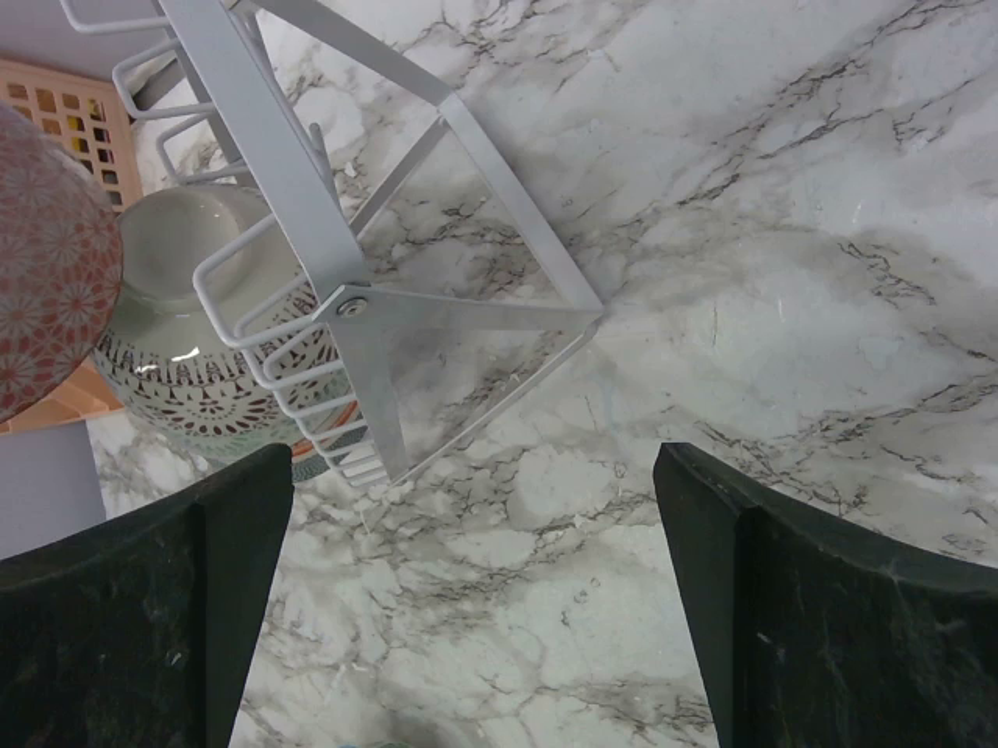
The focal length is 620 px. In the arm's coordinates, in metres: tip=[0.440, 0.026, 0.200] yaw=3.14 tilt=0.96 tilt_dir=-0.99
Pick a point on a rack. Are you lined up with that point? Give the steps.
Rack: pixel (212, 35)
Where the gripper would land, going straight down: (719, 376)
Error right in the picture ≈ -0.065 m
Error up in the picture ≈ 0.105 m
Picture right, in the arm's axes = (cos(yaw), sin(yaw)) = (cos(3.14), sin(3.14)) = (-1.000, 0.002)
Picture up, in the arm's axes = (-sin(yaw), cos(yaw)) = (-0.002, -1.000)
Move = error right × picture right + error up × picture up = -0.065 × (-1.000, 0.002) + 0.105 × (-0.002, -1.000) = (0.065, -0.105) m
New position = tip + move = (0.440, 0.026) + (0.065, -0.105) = (0.505, -0.079) m
Length of the move = √(0.065² + (-0.105)²) = 0.123 m
Lined up (within 0.02 m)? 0.123 ≥ 0.02, so no
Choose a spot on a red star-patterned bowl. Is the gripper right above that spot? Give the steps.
Red star-patterned bowl: pixel (60, 240)
Where the gripper would land, going straight down: (719, 376)
Error right in the picture ≈ -0.105 m
Error up in the picture ≈ 0.053 m
Picture right, in the arm's axes = (cos(yaw), sin(yaw)) = (cos(3.14), sin(3.14)) = (-1.000, 0.002)
Picture up, in the arm's axes = (-sin(yaw), cos(yaw)) = (-0.002, -1.000)
Move = error right × picture right + error up × picture up = -0.105 × (-1.000, 0.002) + 0.053 × (-0.002, -1.000) = (0.105, -0.053) m
New position = tip + move = (0.440, 0.026) + (0.105, -0.053) = (0.545, -0.027) m
Length of the move = √(0.105² + (-0.053)²) = 0.118 m
Lined up (within 0.02 m)? 0.118 ≥ 0.02, so no
